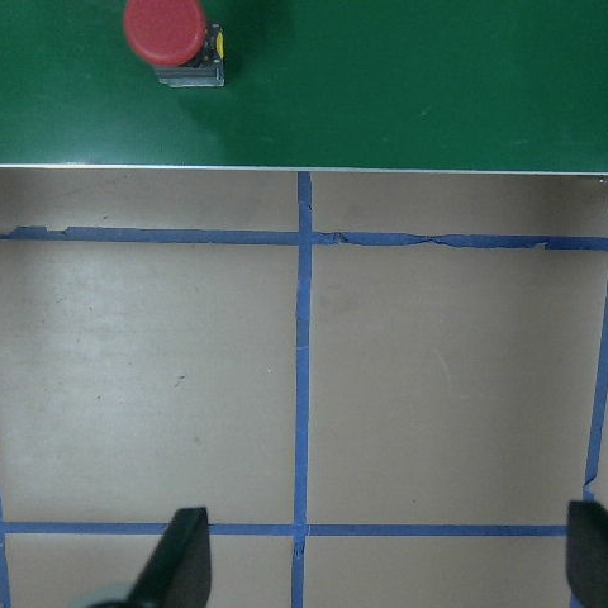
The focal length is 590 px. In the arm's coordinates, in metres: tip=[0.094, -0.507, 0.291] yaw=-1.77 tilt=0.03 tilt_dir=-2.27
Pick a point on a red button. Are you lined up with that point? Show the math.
Red button: pixel (167, 28)
Where the gripper would land: (346, 330)
Error right in the image ≈ -0.088 m
Error up in the image ≈ 0.179 m
Image right, in the arm's axes = (cos(yaw), sin(yaw)) = (cos(-1.77), sin(-1.77)) = (-0.198, -0.980)
Image up, in the arm's axes = (-sin(yaw), cos(yaw)) = (0.980, -0.198)
Move = error right * image right + error up * image up = -0.088 * (-0.198, -0.980) + 0.179 * (0.980, -0.198) = (0.193, 0.051) m
Target = tip + move = (0.094, -0.507) + (0.193, 0.051) = (0.287, -0.456) m
Distance to move = sqrt(0.193^2 + 0.051^2) = 0.200 m
Lined up (within 0.02 m)? 0.200 >= 0.02, so no
